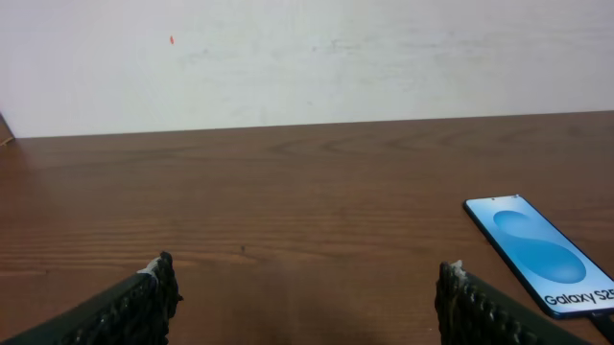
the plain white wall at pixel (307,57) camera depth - 551 mm.
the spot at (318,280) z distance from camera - 297 mm.
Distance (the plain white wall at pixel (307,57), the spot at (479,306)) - 532 mm.
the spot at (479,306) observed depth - 76 mm.
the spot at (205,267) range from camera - 314 mm.
